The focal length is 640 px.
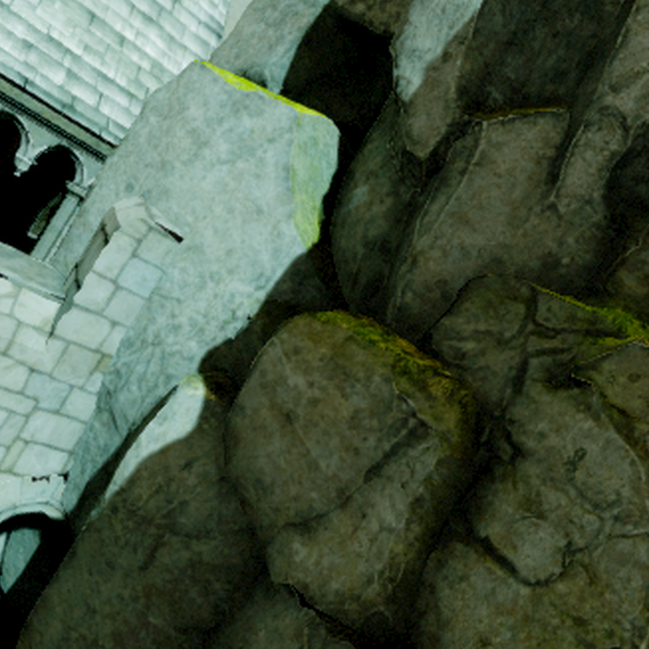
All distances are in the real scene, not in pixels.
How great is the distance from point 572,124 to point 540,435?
2.89 meters

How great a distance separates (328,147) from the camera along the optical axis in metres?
6.81

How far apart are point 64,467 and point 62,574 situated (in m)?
1.03

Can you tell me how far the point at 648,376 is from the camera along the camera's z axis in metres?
4.19

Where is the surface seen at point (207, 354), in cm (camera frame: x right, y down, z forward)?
(-105, 27, 601)

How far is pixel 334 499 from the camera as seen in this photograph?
4.99 m

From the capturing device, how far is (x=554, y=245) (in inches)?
215

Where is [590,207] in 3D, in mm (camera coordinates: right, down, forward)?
(2373, -1042, 5406)

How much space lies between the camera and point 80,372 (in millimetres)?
6152

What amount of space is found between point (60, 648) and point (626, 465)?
16.1ft

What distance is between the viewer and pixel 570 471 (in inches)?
163

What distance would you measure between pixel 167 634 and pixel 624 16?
657cm

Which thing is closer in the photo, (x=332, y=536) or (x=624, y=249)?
(x=332, y=536)

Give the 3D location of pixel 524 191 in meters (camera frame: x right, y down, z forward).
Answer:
(1.82, -1.20, 5.55)

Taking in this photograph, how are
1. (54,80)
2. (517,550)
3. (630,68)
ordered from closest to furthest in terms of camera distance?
(517,550)
(630,68)
(54,80)

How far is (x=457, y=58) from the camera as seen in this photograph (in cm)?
592

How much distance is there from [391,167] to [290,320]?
6.65 feet

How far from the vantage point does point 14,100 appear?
34.9 feet

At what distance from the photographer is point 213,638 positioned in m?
5.10

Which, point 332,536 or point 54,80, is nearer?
point 332,536

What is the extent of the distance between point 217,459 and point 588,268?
3.61 metres

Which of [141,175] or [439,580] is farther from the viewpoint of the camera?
[141,175]

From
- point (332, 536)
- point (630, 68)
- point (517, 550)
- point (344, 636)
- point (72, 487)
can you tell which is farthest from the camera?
point (72, 487)
